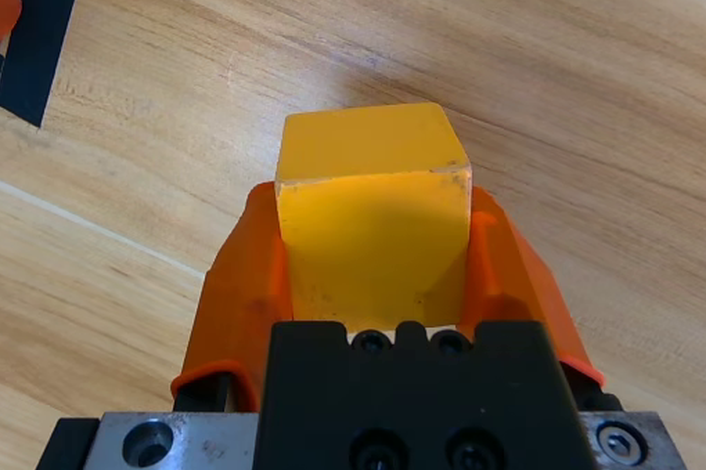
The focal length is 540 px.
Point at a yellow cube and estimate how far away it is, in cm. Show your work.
Pixel: (374, 179)
Endpoints: (280, 224), (469, 211)
Apparent span = sqrt((469 - 280)^2 + (224 - 211)^2) = 189 px
Physical span: about 4.0 cm
Distance = focal length * physical span / apparent span = 540 * 4.0 / 189 = 11.4 cm
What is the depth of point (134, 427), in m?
0.077
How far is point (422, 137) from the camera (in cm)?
12.2
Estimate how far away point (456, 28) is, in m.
0.176
